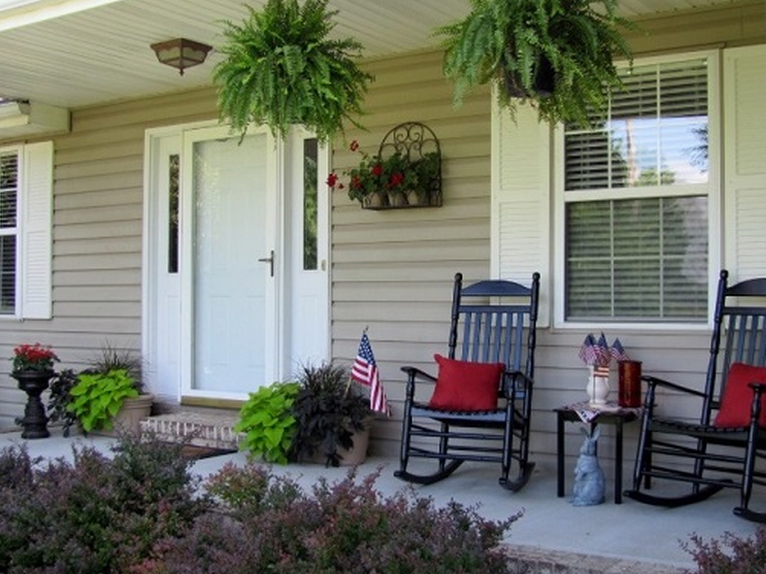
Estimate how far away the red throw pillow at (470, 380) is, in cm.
492.2
